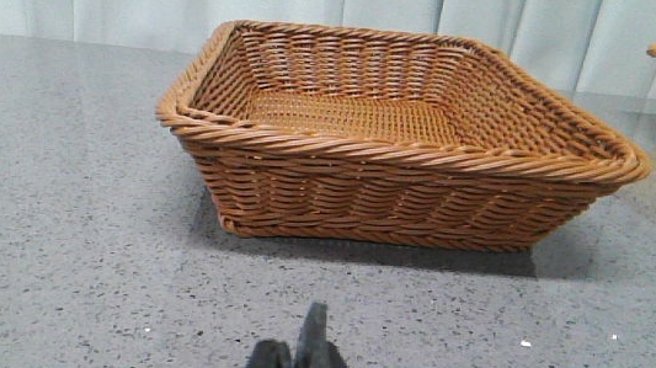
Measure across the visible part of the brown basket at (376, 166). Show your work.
Physical size ≈ 23.6 cm
Edges: (162, 123), (641, 151)
Apparent size = √((641 − 162)² + (151 − 123)²) = 480 px
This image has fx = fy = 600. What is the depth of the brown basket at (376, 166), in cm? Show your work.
Depth = focal length × physical size / apparent size = 600 × 23.6 / 480 = 29.5 cm
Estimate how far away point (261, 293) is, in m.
0.28
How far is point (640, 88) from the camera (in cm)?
78.1
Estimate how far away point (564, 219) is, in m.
0.31
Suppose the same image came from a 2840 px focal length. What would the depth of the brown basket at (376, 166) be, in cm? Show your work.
Depth = focal length × physical size / apparent size = 2840 × 23.6 / 480 = 139.6 cm
